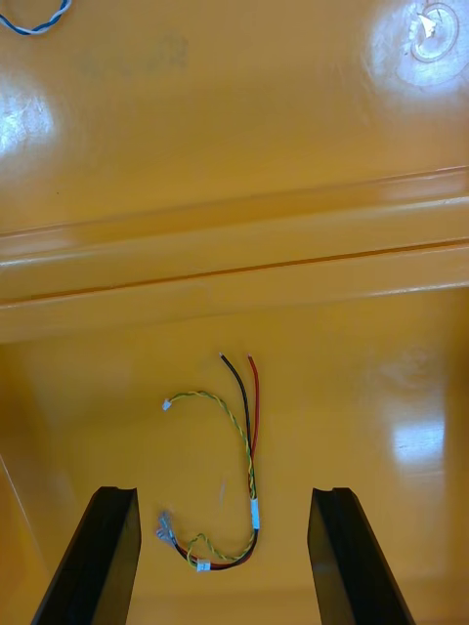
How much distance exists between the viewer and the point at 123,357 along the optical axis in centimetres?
21.4

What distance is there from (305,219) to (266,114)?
77mm

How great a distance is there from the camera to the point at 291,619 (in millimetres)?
279

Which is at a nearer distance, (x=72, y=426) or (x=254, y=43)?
(x=254, y=43)

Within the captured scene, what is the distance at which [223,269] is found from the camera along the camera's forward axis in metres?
0.131

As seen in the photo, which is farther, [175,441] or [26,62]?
[175,441]

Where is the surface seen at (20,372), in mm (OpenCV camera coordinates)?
(-118, 34, 219)

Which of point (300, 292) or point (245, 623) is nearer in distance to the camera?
point (300, 292)

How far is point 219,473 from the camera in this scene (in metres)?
0.238

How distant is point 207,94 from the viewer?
171 millimetres

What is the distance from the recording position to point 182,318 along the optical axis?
13.8 cm

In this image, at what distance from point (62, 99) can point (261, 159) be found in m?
0.095

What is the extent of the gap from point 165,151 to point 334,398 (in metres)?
0.158

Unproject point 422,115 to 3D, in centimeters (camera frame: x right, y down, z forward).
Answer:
(8.8, -8.8, 17.1)

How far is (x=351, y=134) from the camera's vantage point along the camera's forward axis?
17.5 centimetres

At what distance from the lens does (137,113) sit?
0.573ft

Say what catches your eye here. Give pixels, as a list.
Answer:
- red-yellow cable [251,467]

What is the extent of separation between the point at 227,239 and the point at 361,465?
0.178 meters
